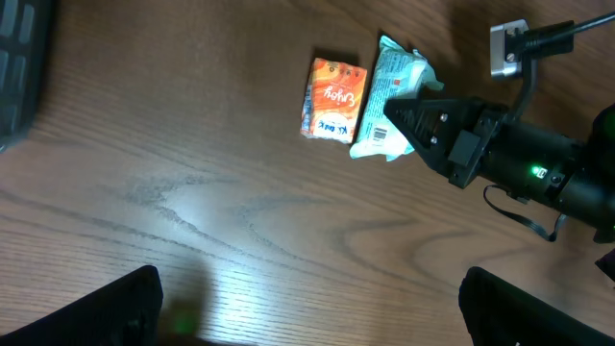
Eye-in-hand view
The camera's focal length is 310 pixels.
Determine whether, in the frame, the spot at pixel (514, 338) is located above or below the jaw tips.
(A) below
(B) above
(A)
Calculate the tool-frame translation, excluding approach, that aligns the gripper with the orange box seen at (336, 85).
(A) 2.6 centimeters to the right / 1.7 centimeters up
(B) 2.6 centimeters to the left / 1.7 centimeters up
(A)
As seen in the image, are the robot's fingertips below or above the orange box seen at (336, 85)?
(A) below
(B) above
(A)
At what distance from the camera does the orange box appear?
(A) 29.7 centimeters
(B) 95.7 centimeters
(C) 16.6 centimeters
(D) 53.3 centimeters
(A)
